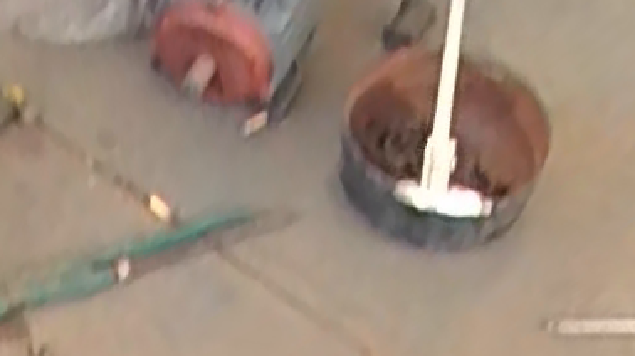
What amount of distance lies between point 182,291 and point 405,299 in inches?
10.26

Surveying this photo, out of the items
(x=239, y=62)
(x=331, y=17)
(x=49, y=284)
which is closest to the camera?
(x=49, y=284)

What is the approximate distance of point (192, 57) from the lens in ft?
5.303

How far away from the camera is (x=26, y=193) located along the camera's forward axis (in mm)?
1570

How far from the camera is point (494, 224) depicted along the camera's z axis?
1561mm

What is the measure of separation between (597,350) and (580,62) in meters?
0.442

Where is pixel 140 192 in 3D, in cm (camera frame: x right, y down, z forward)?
(-21.7, 1.8, 157.0)

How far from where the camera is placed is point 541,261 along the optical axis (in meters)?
1.561

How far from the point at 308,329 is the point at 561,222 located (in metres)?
0.350

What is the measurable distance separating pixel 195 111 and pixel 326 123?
0.174 metres

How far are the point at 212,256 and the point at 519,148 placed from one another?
417 millimetres

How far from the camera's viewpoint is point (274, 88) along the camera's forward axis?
1659 millimetres

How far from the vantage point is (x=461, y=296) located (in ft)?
4.997

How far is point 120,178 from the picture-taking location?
1.571 metres

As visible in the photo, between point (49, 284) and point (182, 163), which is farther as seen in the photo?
point (182, 163)

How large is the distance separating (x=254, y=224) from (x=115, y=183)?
0.181m

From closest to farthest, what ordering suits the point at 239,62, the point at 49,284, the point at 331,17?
the point at 49,284 < the point at 239,62 < the point at 331,17

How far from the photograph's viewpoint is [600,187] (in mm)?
1639

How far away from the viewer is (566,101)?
171.6cm

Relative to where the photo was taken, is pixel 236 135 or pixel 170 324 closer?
pixel 170 324

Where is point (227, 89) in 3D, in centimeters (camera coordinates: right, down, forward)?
(-11.5, -11.2, 163.7)

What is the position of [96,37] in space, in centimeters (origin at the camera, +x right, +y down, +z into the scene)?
(-30.1, -19.1, 174.2)
